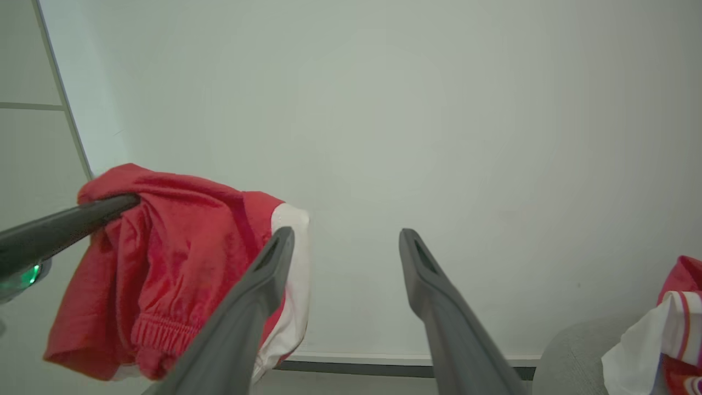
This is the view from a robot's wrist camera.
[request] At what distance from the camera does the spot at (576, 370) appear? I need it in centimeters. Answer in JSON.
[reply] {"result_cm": 32.0}
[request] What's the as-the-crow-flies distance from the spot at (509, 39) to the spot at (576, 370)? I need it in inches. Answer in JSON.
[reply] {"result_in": 21.2}
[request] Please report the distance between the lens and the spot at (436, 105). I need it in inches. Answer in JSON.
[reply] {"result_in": 21.2}
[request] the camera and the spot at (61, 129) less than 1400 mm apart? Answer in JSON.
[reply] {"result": true}
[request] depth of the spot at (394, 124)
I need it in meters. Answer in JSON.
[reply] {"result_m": 0.573}
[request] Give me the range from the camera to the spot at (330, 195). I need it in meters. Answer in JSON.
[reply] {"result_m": 0.661}
